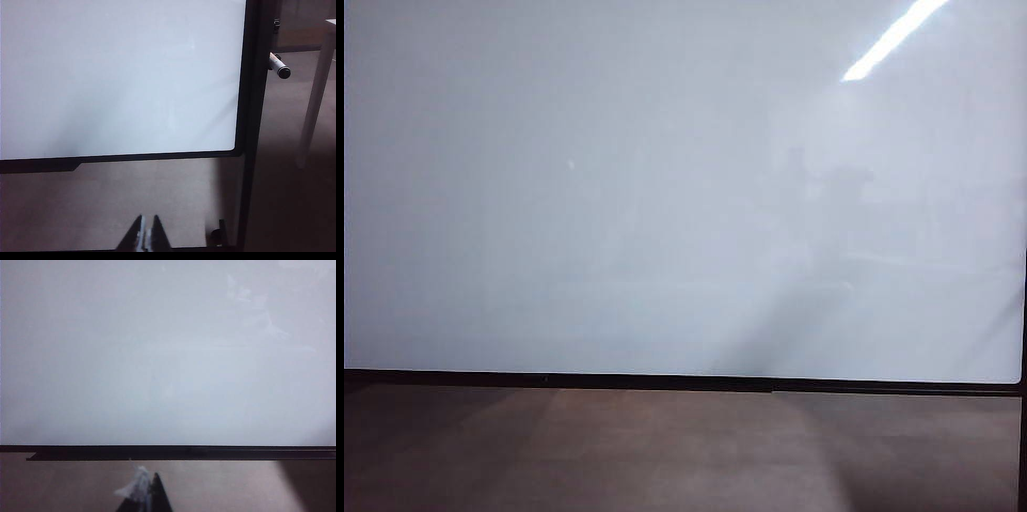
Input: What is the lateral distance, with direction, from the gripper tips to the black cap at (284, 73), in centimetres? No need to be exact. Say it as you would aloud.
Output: sixteen centimetres to the right
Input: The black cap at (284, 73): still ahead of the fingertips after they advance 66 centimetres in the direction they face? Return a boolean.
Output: false
